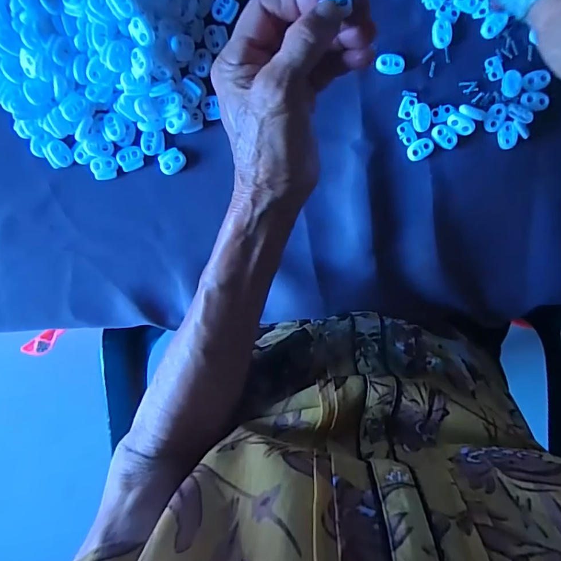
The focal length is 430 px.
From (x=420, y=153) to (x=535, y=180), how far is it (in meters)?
0.102

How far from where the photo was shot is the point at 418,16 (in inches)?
12.79

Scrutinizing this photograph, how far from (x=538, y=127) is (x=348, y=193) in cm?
16.5

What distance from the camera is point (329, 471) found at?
24.6 cm

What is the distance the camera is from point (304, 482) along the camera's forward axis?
0.239m

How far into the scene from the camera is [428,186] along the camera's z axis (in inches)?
13.76

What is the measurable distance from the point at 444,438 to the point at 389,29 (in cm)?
31.6

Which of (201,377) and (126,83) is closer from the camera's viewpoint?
(201,377)

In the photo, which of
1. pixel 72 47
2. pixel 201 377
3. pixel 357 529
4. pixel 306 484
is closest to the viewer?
pixel 357 529

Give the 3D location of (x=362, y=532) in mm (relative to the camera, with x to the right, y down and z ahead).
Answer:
(39, 116, 210)

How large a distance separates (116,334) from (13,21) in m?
0.269

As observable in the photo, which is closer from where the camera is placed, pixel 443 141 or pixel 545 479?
pixel 545 479

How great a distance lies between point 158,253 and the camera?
0.370 meters

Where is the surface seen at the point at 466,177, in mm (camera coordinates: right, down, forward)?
(158, -89, 351)

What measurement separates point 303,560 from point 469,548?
75 millimetres

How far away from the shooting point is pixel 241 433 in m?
0.296

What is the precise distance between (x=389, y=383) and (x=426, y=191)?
6.29 inches

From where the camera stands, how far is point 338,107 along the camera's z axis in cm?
33.9

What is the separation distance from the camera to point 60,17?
31.1 cm

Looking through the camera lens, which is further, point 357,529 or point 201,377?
point 201,377

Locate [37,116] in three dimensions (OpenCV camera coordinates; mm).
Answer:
(-191, -131, 335)

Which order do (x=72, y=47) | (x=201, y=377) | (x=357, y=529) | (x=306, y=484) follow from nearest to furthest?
(x=357, y=529) < (x=306, y=484) < (x=201, y=377) < (x=72, y=47)

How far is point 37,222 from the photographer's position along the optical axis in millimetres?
365
